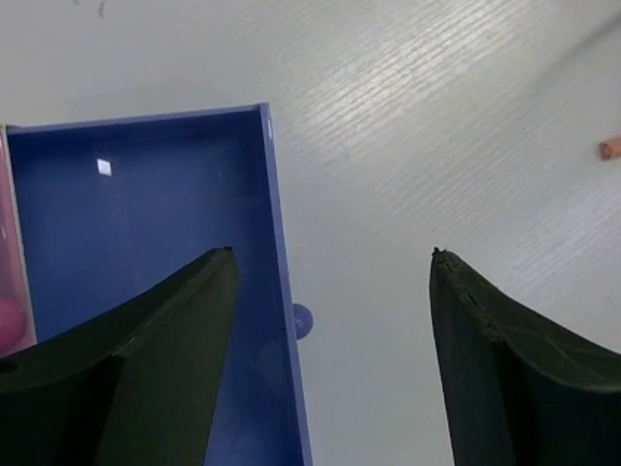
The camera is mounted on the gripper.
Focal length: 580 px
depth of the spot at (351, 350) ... 35.3cm
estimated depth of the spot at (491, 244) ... 35.5cm
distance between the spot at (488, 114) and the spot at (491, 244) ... 8.1cm
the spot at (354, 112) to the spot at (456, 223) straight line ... 9.2cm
